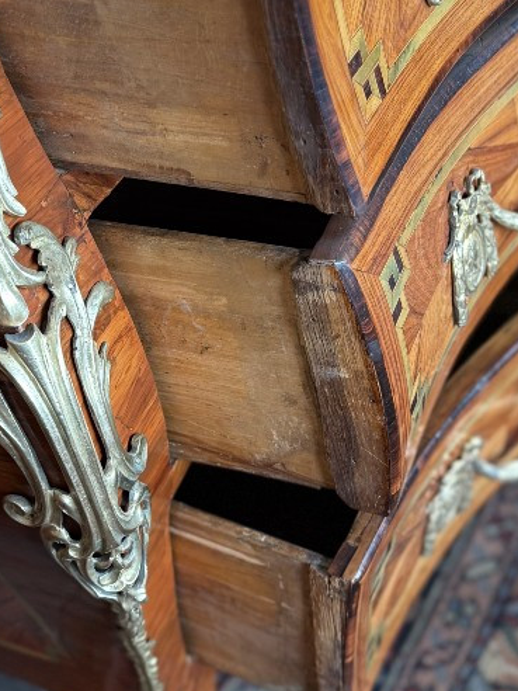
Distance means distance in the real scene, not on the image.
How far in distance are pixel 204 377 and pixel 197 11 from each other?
205 mm

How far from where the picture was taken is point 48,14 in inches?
20.7

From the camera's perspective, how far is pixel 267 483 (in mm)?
851

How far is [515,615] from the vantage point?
3.65ft

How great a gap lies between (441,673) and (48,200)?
0.66 m

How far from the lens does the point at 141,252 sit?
24.2 inches

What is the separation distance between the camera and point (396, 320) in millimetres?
619

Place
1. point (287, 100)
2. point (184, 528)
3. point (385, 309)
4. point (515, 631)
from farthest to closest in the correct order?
point (515, 631) → point (184, 528) → point (385, 309) → point (287, 100)

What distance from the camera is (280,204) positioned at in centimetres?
82

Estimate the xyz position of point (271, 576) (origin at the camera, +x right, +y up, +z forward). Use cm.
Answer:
(1, -13, 70)

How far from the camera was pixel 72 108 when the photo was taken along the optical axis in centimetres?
55

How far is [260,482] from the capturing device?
850mm

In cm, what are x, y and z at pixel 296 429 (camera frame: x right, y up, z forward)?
(2, -4, 64)

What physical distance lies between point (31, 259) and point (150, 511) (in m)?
0.18

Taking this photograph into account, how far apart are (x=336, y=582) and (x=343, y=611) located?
0.02m

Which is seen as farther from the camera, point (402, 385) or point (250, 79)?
point (402, 385)

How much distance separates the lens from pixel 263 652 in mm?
752

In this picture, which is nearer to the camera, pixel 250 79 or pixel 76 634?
pixel 250 79

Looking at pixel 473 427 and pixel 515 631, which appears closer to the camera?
pixel 473 427

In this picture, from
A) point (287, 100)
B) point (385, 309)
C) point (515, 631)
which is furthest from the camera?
point (515, 631)

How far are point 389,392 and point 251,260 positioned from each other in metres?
0.09

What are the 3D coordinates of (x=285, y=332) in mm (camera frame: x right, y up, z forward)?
(13, 6, 605)

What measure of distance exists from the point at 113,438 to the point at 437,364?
0.20 meters
